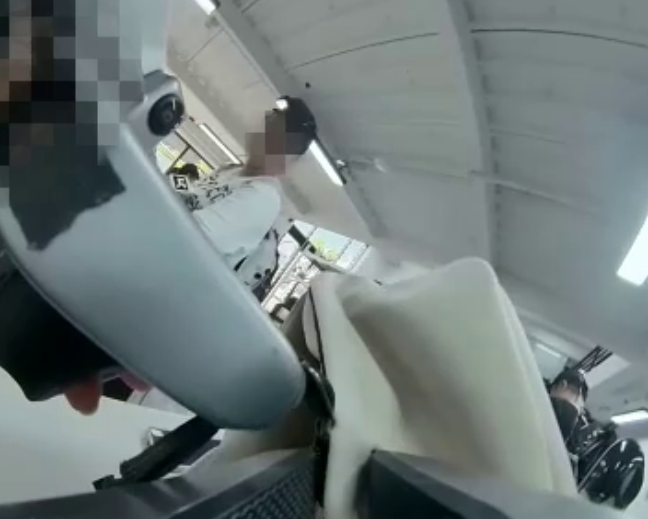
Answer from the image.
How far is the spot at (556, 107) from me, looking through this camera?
4 feet.
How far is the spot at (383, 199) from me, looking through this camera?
12 feet.
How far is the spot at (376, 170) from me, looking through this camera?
11 feet.
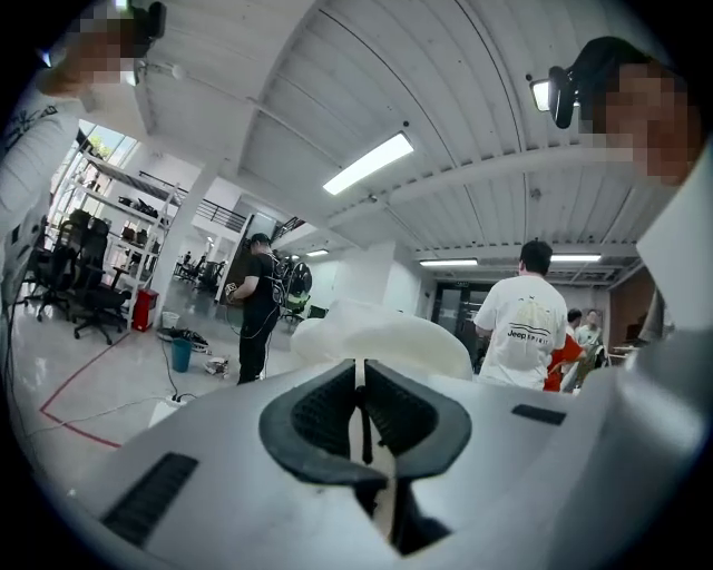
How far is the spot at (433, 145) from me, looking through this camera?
4 feet.
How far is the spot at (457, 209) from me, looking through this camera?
7 feet.
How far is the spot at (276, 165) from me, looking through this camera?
7 feet.
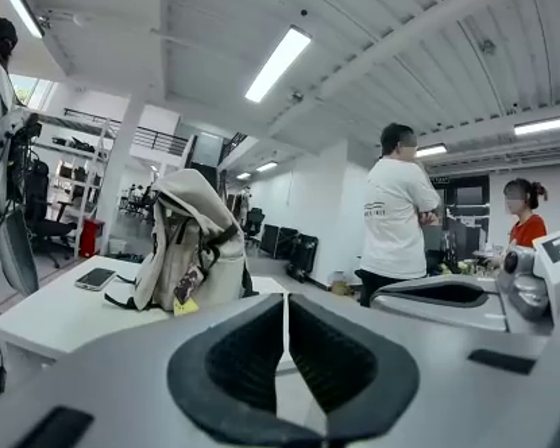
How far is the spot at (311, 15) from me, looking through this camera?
4 feet.
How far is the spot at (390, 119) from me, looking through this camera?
9 feet.
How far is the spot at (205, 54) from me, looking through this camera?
6 feet.
